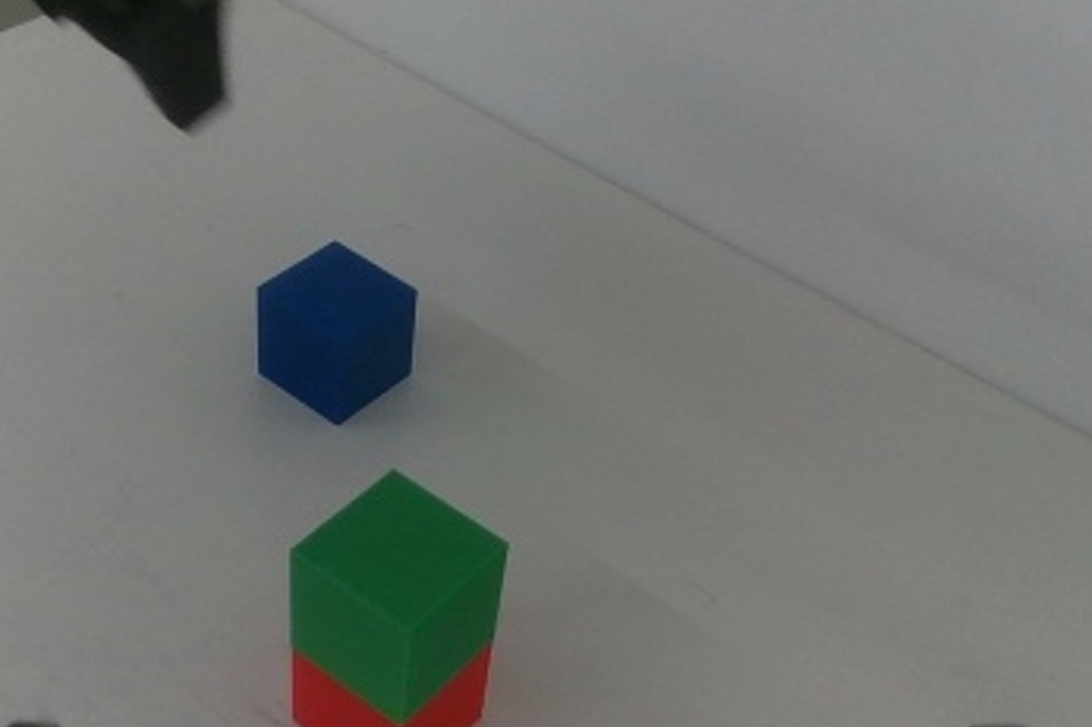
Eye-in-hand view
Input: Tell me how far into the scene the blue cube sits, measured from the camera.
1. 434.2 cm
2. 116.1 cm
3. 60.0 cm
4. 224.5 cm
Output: 3
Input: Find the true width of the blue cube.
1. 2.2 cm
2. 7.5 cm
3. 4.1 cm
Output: 2
